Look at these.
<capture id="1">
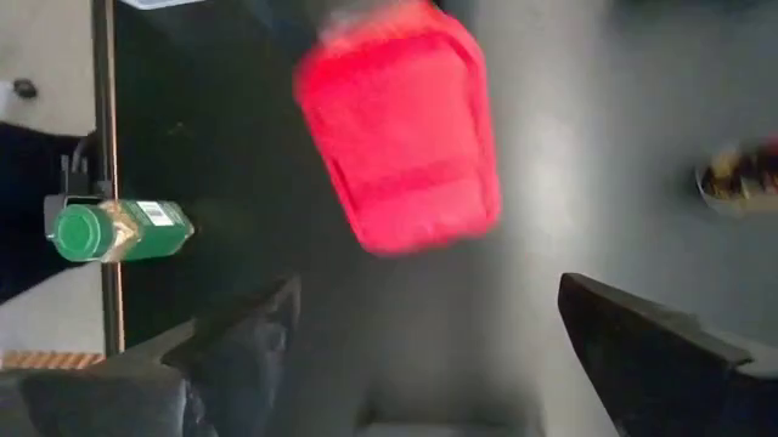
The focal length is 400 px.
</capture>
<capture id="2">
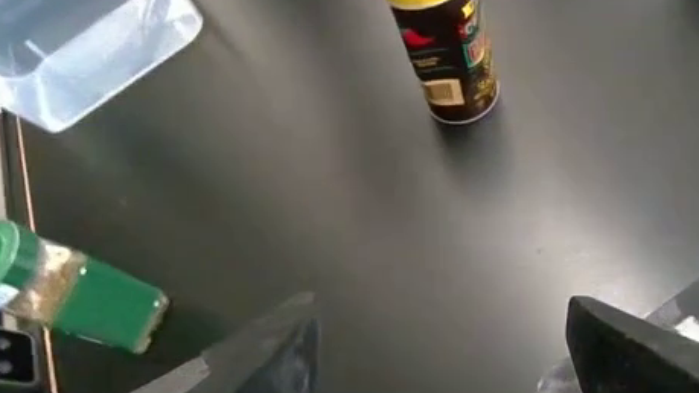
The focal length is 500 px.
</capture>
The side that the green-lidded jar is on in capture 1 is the left.
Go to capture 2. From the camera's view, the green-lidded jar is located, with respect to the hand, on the left.
